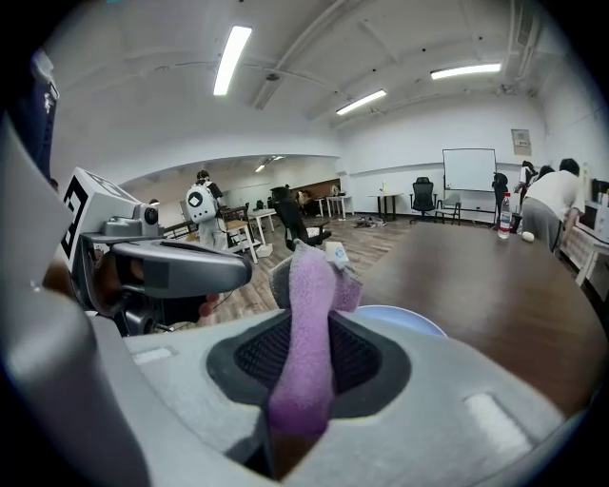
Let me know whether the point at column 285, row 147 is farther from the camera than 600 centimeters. No
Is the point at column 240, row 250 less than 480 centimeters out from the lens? Yes
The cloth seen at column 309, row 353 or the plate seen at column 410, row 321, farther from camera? The plate
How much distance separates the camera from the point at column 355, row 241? 285 centimeters
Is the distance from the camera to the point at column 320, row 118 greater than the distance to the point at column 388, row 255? Yes
